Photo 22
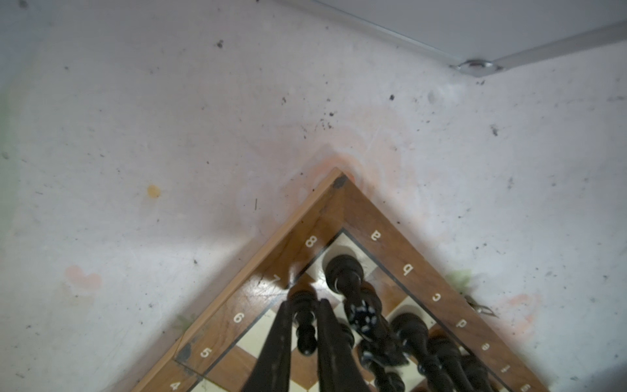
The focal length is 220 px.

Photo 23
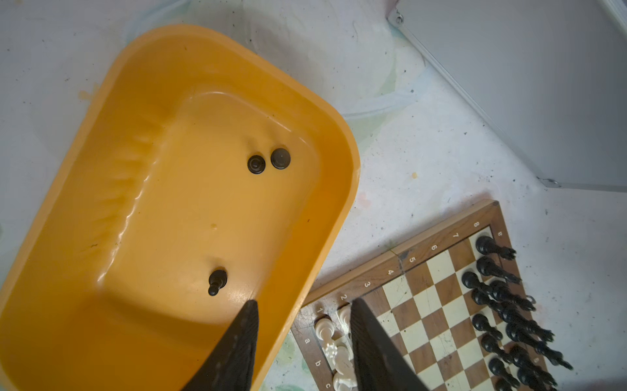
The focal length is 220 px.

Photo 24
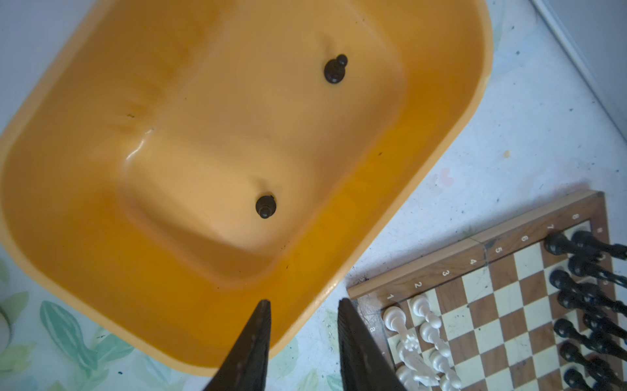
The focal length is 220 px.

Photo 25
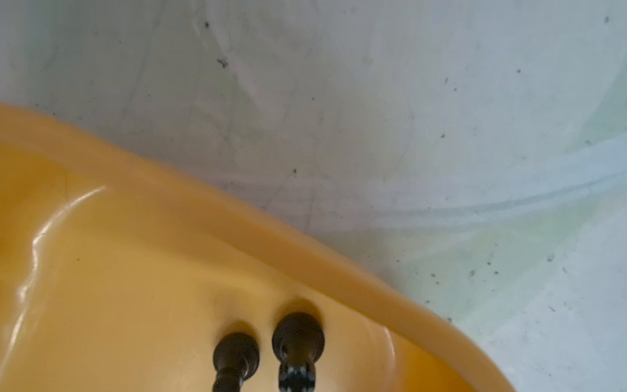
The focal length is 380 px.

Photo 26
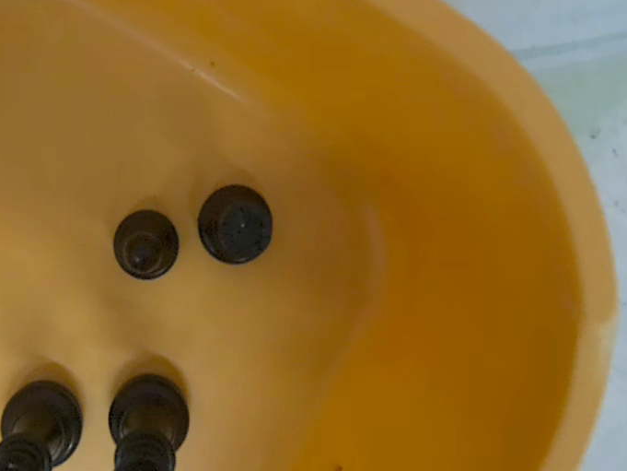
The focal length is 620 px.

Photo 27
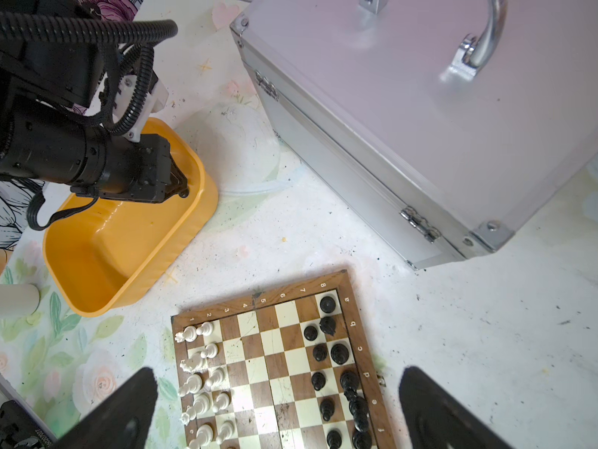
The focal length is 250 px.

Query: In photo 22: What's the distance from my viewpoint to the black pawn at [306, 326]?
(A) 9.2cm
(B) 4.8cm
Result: (A)
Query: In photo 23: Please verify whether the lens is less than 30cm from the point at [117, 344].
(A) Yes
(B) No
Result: (A)
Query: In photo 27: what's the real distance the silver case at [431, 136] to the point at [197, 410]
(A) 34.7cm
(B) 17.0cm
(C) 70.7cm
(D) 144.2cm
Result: (A)
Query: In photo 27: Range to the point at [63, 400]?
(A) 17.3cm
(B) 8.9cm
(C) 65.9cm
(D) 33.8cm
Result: (D)
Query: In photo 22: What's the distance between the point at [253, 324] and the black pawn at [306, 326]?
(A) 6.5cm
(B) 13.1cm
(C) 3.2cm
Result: (C)
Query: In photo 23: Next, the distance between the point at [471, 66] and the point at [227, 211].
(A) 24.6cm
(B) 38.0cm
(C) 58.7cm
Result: (A)
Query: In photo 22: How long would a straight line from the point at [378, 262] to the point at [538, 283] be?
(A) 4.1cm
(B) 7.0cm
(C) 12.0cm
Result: (C)
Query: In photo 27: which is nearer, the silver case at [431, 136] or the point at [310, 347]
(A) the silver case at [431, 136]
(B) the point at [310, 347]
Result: (A)
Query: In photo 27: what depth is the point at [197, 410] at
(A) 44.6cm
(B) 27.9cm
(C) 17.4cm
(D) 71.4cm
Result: (B)
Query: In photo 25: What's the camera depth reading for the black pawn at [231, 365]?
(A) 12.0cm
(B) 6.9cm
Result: (A)
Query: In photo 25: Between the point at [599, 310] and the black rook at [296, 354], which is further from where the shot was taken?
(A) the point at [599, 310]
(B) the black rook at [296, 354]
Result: (A)
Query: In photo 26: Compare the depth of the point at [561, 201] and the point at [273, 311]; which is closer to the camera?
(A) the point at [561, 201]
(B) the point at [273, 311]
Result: (A)
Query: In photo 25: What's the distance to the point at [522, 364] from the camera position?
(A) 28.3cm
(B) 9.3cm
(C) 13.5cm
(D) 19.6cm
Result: (C)
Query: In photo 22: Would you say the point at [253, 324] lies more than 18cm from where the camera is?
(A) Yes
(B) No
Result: (B)
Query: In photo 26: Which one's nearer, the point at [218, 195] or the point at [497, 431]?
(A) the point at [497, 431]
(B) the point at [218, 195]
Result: (A)
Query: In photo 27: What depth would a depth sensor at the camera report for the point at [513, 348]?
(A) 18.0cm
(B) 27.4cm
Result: (B)
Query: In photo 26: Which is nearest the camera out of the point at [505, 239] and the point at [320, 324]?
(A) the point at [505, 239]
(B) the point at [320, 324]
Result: (A)
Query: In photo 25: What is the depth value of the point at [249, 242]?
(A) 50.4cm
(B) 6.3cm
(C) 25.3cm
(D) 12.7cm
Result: (B)
